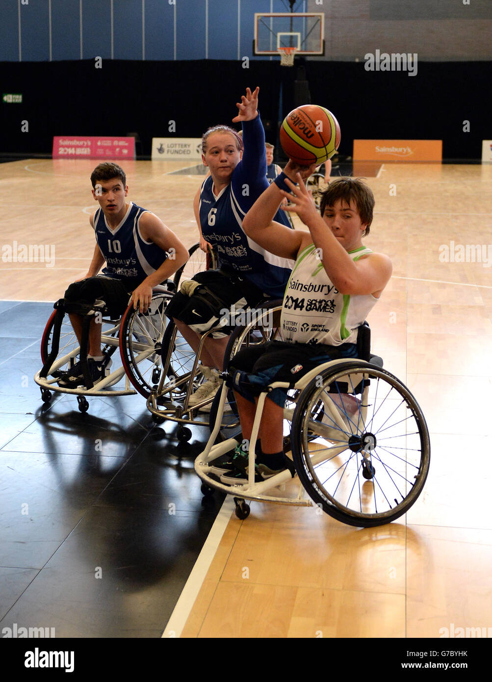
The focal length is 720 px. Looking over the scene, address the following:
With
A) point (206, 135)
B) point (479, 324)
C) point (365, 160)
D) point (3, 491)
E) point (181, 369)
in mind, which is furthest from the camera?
point (365, 160)

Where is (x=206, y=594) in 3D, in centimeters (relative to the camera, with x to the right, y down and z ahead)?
(-12, 74, 210)

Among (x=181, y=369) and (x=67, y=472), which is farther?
(x=181, y=369)

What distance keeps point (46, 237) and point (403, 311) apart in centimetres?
462

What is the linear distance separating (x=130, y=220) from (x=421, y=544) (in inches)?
80.3

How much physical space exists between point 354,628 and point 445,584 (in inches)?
14.4

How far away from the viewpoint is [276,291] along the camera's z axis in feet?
10.4

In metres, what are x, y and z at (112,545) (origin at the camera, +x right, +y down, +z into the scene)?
(-0.44, 0.67, 2.35)

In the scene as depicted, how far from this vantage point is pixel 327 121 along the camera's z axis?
8.77 ft

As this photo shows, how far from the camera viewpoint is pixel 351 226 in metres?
2.47

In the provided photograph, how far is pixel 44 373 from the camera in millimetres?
3541

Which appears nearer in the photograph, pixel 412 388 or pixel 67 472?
pixel 67 472

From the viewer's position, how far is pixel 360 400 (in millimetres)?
2666

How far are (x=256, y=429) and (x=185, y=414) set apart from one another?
32.1 inches

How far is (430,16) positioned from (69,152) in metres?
10.2

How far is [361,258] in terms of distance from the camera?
8.09ft

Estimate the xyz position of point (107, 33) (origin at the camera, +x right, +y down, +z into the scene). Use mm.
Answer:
(-3816, -8490, 19875)

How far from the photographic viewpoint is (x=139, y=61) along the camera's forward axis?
1956 centimetres

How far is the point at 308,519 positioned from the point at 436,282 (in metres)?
4.16

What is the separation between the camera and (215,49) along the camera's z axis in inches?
771

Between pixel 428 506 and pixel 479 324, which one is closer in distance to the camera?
pixel 428 506

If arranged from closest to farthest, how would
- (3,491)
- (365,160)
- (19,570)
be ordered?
(19,570) < (3,491) < (365,160)

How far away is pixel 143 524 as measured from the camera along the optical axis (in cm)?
249
